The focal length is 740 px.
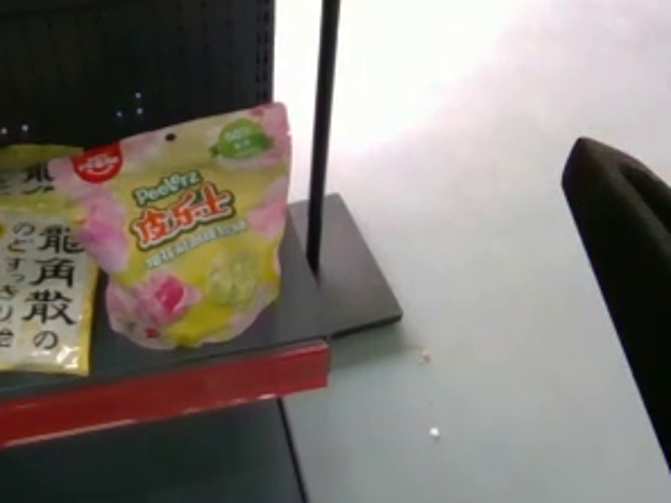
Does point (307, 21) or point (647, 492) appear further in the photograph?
point (307, 21)

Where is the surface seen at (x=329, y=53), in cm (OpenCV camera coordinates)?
(-0.7, -26.0, 97.3)

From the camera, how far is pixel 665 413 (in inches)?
4.26

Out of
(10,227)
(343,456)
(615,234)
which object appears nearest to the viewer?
(615,234)

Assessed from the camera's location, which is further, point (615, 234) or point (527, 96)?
point (527, 96)

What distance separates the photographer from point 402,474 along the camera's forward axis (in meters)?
1.10

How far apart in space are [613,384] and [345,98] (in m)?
0.75

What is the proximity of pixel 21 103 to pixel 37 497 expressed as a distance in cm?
51.2

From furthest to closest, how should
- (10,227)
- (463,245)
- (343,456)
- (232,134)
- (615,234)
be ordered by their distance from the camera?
(463,245) > (343,456) > (10,227) > (232,134) > (615,234)

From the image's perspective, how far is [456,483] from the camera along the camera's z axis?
1108mm

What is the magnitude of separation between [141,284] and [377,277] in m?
0.76

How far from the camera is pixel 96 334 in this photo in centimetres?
62.4

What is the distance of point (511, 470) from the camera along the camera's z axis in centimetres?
113.4

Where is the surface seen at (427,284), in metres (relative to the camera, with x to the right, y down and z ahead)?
(0.152, 0.054, 1.321)

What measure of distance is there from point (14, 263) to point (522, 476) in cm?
79.1

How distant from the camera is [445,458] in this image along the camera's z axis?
112.8 centimetres

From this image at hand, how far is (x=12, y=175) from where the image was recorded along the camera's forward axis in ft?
2.31

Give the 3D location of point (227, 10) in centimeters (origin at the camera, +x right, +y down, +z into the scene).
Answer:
(-10.5, -23.9, 71.7)

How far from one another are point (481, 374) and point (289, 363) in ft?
2.09

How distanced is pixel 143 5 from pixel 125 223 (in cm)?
26.8

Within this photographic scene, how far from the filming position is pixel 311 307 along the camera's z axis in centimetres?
67.5

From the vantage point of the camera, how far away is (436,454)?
1131 mm

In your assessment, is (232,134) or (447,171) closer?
(232,134)
